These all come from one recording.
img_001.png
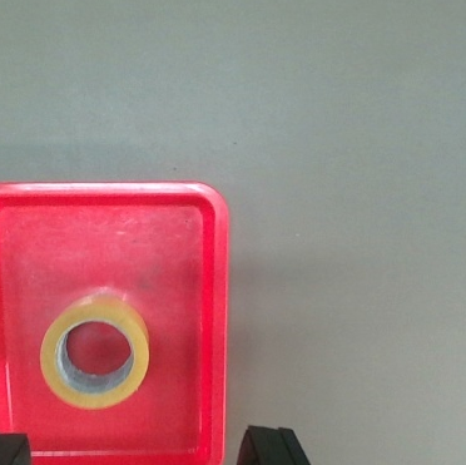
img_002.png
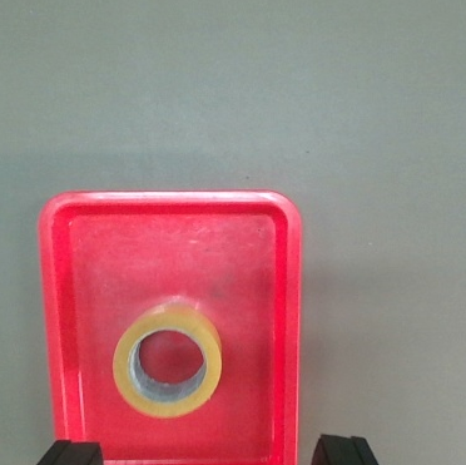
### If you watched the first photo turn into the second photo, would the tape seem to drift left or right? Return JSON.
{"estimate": "right"}

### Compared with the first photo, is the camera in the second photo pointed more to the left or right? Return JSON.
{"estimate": "left"}

